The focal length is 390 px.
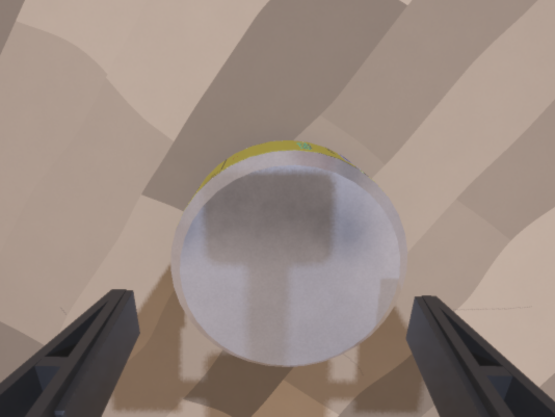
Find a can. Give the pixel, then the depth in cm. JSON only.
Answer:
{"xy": [288, 255], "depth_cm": 13.3}

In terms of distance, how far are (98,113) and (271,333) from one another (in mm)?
107

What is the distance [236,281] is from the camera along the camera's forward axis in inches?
5.34

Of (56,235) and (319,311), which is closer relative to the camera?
(319,311)

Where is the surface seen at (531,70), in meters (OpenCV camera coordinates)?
(0.097, -0.053, 0.153)

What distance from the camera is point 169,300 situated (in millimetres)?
176

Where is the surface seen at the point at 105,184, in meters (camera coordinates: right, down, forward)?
(-0.071, -0.010, 0.159)

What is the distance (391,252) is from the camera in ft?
0.441

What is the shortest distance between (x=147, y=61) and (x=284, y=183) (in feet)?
0.236

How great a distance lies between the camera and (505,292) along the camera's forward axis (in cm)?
18.1

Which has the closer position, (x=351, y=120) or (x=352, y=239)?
(x=352, y=239)

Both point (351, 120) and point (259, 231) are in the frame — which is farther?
point (351, 120)

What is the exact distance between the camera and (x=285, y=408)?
19.6cm

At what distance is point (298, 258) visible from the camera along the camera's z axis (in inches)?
5.27

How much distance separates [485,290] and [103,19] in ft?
0.640

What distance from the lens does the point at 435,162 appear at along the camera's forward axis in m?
0.162

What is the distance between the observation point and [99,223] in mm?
164
